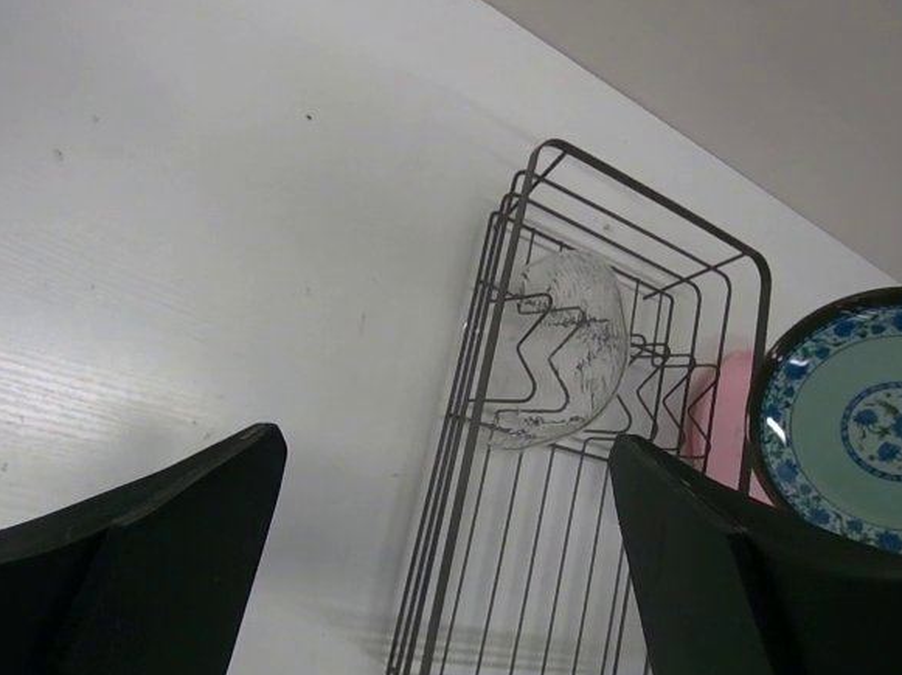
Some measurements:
### Could you work out how far sideways the hand has to go to line up with the dark teal patterned round plate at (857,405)?
right: 22 cm

### With 2.8 cm more along my pointing direction, would I still be short of the rack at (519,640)? Write 1 for yes and 0 for no.
1

### What direction, left or right, puts the gripper in line with the rack?
right

